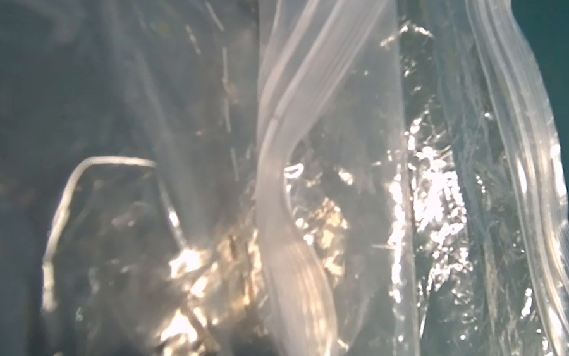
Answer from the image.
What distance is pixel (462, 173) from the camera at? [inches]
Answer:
5.0
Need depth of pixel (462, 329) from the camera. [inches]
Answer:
5.4
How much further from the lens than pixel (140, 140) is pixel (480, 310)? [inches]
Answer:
2.4
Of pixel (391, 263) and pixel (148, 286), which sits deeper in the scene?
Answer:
pixel (391, 263)
